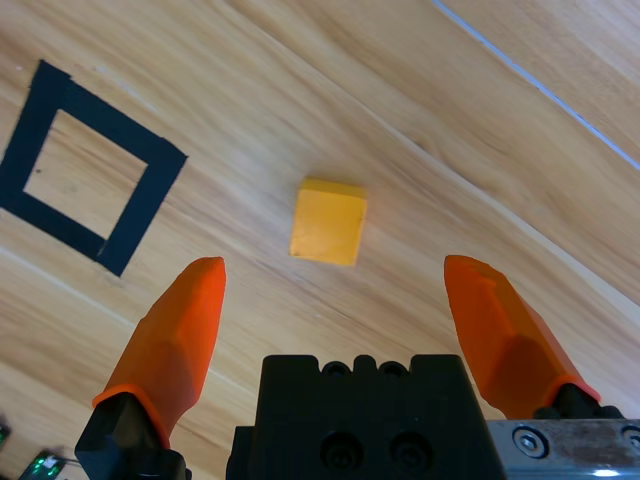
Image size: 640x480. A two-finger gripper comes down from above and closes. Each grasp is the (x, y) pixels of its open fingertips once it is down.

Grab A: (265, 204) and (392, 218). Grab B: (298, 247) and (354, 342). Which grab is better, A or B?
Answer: A

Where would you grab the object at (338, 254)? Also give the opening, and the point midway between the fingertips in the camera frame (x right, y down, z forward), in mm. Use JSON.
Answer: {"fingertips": [[280, 208], [375, 223]], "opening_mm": 61, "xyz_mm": [5, -20, 247]}

